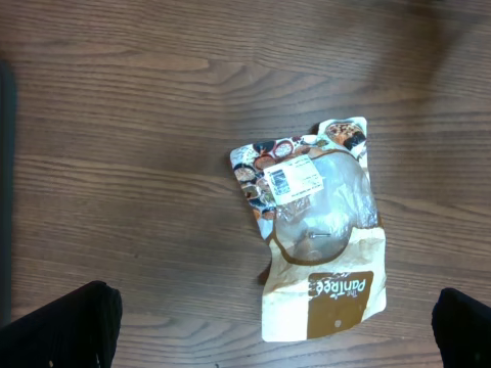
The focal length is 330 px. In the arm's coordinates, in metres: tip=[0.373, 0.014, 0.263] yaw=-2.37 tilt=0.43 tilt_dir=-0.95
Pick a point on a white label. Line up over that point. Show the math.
White label: pixel (295, 179)
Spot straight below the gripper: (258, 210)
Error right in the image ≈ 0.035 m
Error up in the image ≈ 0.032 m
Image right, in the arm's axes = (cos(yaw), sin(yaw)) = (cos(-2.37), sin(-2.37)) = (-0.717, -0.697)
Image up, in the arm's axes = (-sin(yaw), cos(yaw)) = (0.697, -0.717)
Move = error right × image right + error up × image up = 0.035 × (-0.717, -0.697) + 0.032 × (0.697, -0.717) = (-0.003, -0.047) m
Goal = tip + move = (0.373, 0.014) + (-0.003, -0.047) = (0.370, -0.033) m
Distance to move = √((-0.003)² + (-0.047)²) = 0.047 m
Already lined up (within 0.02 m)? 0.047 ≥ 0.02, so no
